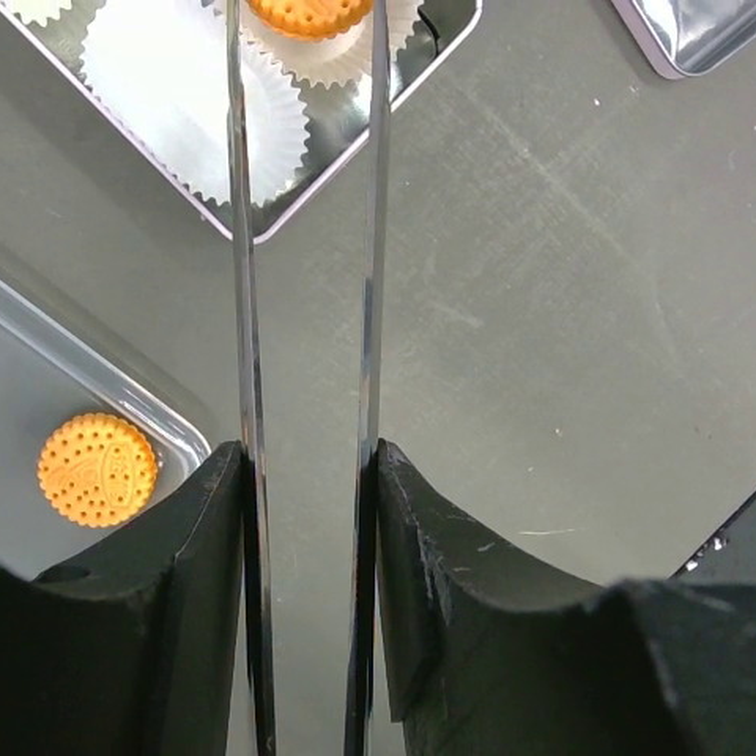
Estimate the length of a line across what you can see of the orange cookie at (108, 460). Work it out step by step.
Actual size ≈ 4.7 cm
Edges: (58, 510), (138, 431)
Size in pixels = √((138 − 58)² + (510 − 431)²) = 112 px
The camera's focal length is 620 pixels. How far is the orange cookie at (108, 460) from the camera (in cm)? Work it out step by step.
Depth = focal length × actual size ÷ size in pixels = 620 × 4.7 ÷ 112 = 26.0 cm
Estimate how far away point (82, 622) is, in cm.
4.7
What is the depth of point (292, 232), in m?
0.253
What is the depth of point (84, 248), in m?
0.247
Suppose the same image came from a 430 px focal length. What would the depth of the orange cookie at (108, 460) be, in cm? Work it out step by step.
Depth = focal length × actual size ÷ size in pixels = 430 × 4.7 ÷ 112 = 18.0 cm
